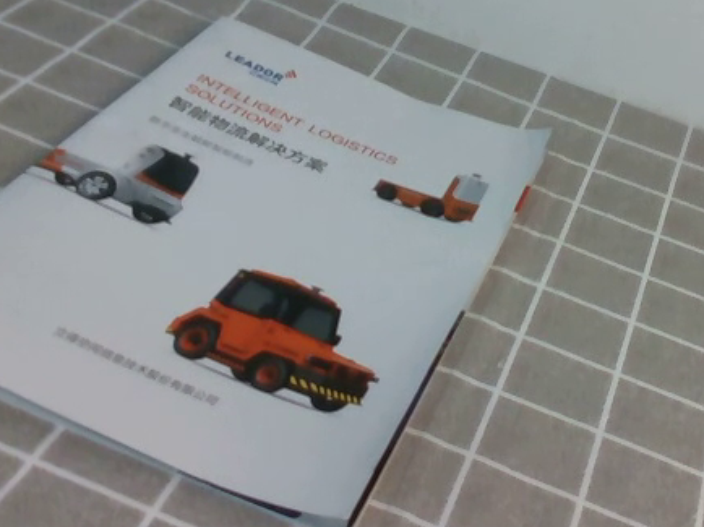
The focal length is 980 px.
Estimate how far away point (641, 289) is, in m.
0.505
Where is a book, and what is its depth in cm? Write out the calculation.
Location: (227, 279)
Opposite edges: (38, 161), (448, 337)
Size in pixels = √((448 - 38)² + (337 - 161)²) = 446 px
Real size ≈ 20.9 cm
Depth = focal length × real size / size in pixels = 980 × 20.9 / 446 = 45.9 cm
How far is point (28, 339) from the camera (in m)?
0.391
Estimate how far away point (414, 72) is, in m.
0.606
